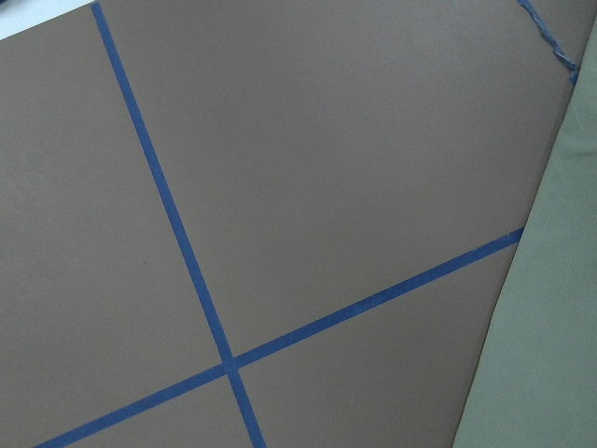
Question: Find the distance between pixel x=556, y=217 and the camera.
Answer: I'd say 0.38 metres.

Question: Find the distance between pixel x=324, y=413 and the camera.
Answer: I'd say 0.36 metres.

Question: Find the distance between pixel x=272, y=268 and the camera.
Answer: I'd say 0.39 metres.

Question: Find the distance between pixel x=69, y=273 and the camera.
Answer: I'd say 0.39 metres.

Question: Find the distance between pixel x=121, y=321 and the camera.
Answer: I'd say 0.38 metres.

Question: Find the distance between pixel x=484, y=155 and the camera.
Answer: I'd say 0.40 metres.

